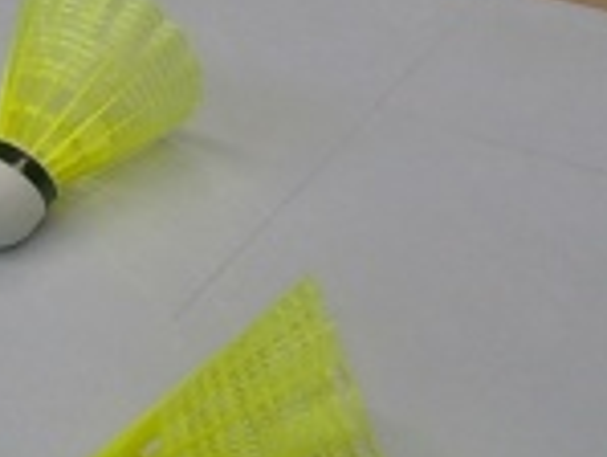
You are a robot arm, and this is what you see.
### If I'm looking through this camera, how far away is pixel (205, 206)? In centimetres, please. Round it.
About 27 cm.

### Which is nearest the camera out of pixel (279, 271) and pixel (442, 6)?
Pixel (279, 271).

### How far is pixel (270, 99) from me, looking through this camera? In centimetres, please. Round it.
About 33 cm.

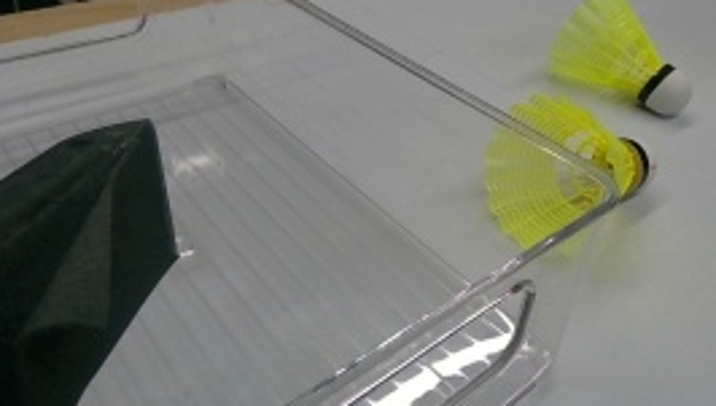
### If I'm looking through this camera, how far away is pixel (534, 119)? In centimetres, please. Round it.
About 24 cm.

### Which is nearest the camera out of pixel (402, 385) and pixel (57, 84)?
Pixel (402, 385).

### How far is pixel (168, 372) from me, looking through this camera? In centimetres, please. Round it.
About 20 cm.

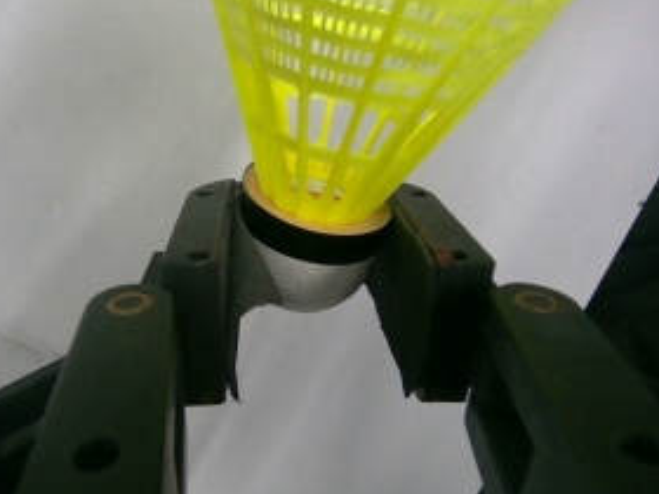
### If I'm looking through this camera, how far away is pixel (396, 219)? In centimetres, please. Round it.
About 10 cm.

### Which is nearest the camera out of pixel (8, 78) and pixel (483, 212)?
Pixel (8, 78).

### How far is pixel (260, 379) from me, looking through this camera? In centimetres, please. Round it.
About 16 cm.

